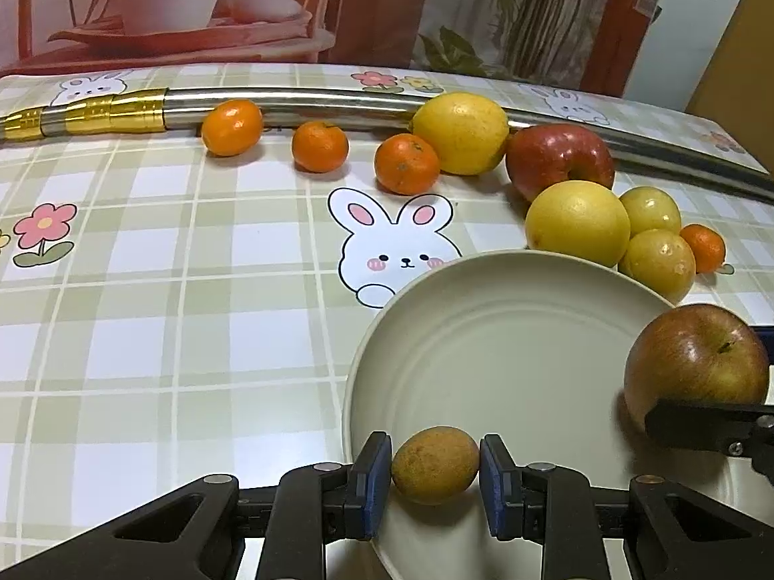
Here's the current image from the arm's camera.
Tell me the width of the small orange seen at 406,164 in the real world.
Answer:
37 millimetres.
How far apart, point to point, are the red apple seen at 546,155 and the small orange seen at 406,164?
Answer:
81 millimetres.
